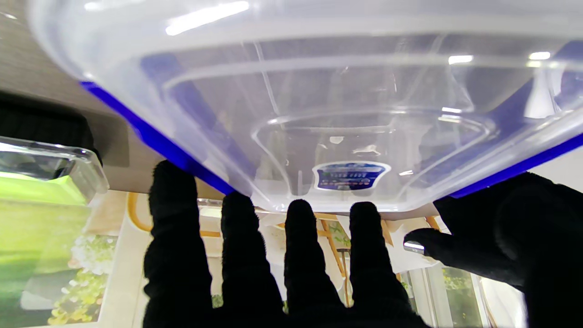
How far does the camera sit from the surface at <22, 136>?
~0.185 m.
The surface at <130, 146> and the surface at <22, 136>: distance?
~0.084 m.
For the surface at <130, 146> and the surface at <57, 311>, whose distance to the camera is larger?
The surface at <57, 311>.
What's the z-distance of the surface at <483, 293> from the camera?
~0.895 m.
